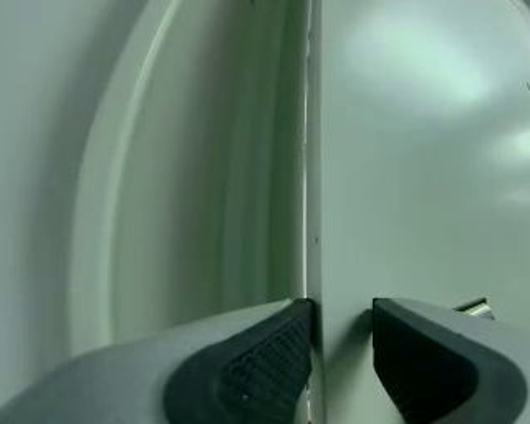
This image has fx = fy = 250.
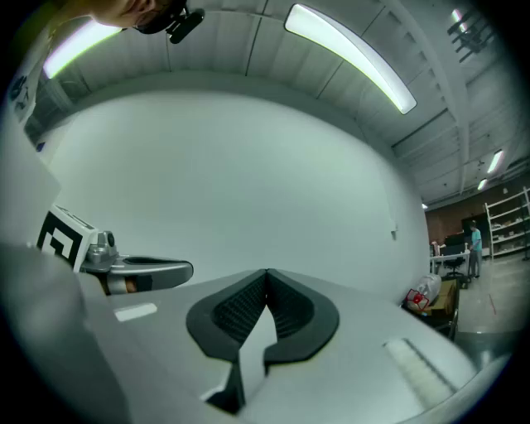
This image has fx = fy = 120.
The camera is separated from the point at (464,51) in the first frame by 16cm.
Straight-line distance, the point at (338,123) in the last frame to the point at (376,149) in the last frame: 54cm.
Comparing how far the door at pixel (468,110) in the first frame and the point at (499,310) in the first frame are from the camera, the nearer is the point at (499,310) in the first frame.
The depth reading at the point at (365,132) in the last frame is 100cm.
